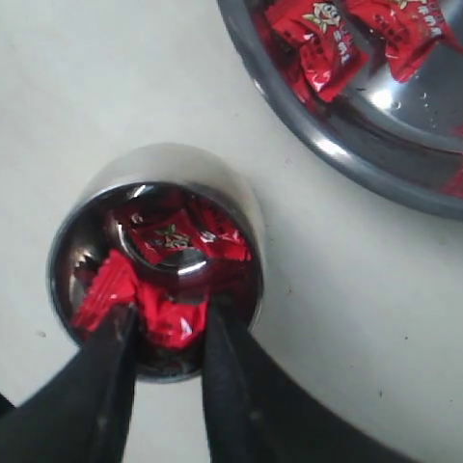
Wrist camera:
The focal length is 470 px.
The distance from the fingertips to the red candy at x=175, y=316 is 0.008 meters.
